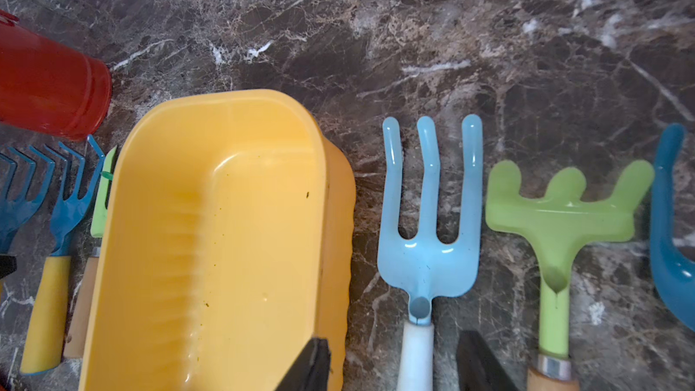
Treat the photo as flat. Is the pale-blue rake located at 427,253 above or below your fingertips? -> Above
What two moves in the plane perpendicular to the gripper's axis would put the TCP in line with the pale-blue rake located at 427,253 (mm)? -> Right by 25mm / down by 26mm
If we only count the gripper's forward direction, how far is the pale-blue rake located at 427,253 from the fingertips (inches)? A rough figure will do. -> Roughly 3in
